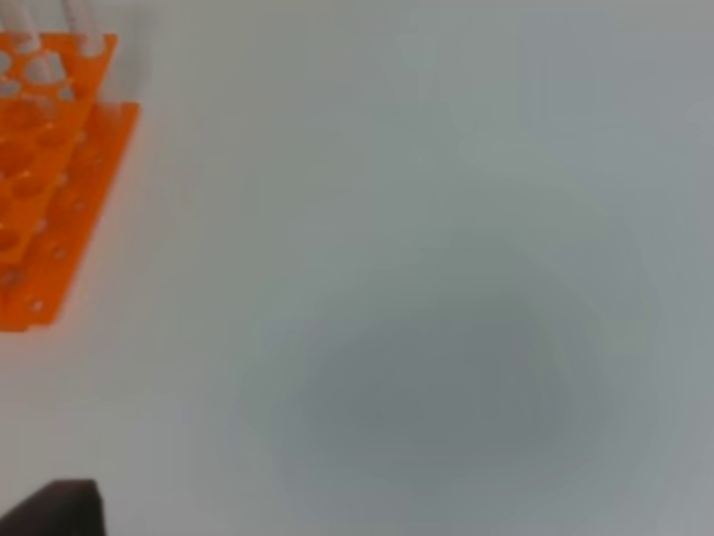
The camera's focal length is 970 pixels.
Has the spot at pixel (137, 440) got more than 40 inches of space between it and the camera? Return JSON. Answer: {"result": false}
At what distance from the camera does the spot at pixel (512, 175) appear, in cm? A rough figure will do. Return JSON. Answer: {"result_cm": 54}
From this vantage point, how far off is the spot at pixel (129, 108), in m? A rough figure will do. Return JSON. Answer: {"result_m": 0.59}
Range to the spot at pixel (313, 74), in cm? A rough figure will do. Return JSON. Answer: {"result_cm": 62}
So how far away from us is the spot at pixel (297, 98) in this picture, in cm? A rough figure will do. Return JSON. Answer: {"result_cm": 60}
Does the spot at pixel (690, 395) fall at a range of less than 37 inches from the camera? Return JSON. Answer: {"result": true}
